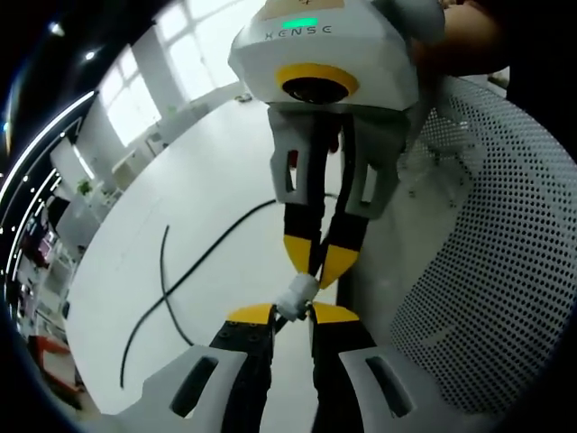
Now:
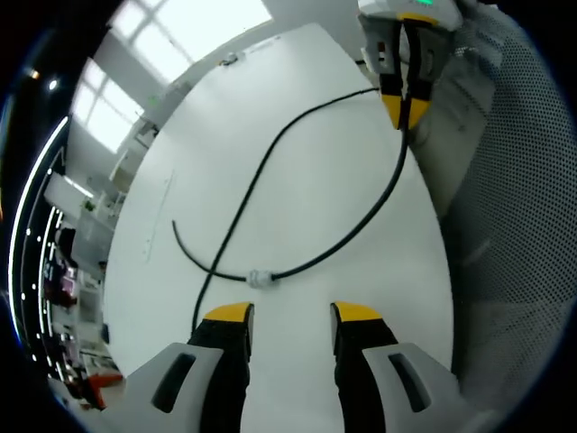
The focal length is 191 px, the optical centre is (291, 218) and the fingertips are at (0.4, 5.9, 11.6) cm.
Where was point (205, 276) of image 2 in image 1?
[159, 297]
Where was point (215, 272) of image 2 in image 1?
[166, 298]
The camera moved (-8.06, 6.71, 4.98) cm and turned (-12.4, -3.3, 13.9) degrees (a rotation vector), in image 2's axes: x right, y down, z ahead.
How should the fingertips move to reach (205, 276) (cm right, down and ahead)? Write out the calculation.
Match in image 1: (159, 297)
Lens distortion: too large to triangulate
Depth by eye ≈ 26.7 cm
Right of the camera ≈ -13.5 cm
Down from the camera ≈ 9.1 cm
From the fingertips = (right, down, depth) - fingertips = (-13.5, 9.1, 26.7) - (0.4, 5.9, 11.6) = (-13.9, 3.2, 15.1) cm
Between the fingers? no
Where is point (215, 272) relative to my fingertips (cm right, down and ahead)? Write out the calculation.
Match in image 1: (166, 298)
Lens distortion: too large to triangulate
Depth by eye ≈ 25.6 cm
Right of the camera ≈ -11.0 cm
Down from the camera ≈ 8.0 cm
From the fingertips = (right, down, depth) - fingertips = (-11.0, 8.0, 25.6) - (0.4, 5.9, 11.6) = (-11.4, 2.1, 14.0) cm
Between the fingers? no
